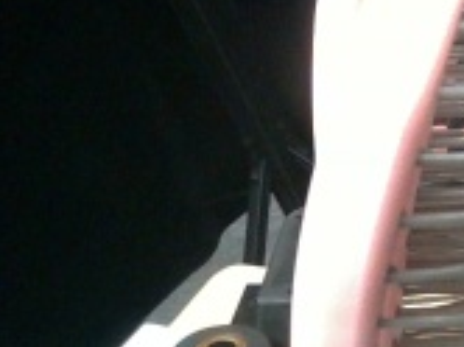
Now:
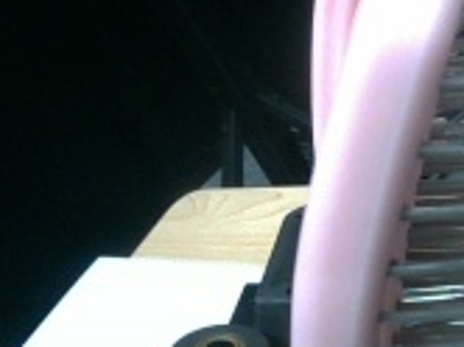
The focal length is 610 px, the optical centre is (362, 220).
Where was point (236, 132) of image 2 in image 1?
[264, 181]
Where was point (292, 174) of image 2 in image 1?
hidden
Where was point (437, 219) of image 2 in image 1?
moved
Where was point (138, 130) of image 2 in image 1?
[173, 173]
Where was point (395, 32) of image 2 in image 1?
moved
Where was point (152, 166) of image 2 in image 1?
[182, 208]
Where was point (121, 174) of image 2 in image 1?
[153, 215]
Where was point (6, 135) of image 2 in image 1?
[53, 173]
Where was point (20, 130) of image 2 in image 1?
[66, 169]
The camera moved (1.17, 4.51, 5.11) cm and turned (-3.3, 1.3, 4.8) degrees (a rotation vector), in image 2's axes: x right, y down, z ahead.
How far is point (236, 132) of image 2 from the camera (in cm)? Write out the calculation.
In image 1: (264, 181)
Lens distortion: small
Without the rotation = (264, 181) rotated by (3.3, -1.3, -4.8) degrees = (245, 154)
Shift in y = 154 - 132 = 22 px
Pixels from centre = 154 - 220 = -66 px
Depth = (focal length × move down - pixels from centre × move ahead) / shift = (610 × 4.51 - (-66) × 5.11) / 22 = (2751.1 - (-337.26)) / 22 = 3088.36 / 22 = 140.4 cm
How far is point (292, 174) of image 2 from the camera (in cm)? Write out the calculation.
In image 1: hidden, so can't triangulate
Depth ≈ 148.7 cm
